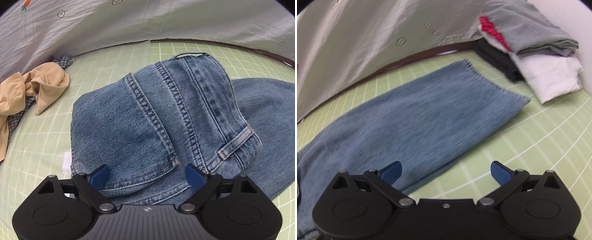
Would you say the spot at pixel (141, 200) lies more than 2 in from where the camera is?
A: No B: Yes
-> B
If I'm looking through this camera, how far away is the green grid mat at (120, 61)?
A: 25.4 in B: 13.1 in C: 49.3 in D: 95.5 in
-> B
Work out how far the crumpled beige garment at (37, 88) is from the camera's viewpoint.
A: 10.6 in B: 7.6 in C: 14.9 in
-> A
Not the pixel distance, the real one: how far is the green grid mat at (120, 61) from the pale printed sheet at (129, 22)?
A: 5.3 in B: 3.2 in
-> A
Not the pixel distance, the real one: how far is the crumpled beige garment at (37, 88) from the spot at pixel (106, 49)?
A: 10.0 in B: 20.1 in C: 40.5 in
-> A
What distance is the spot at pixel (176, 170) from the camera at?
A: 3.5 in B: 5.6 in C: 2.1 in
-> B
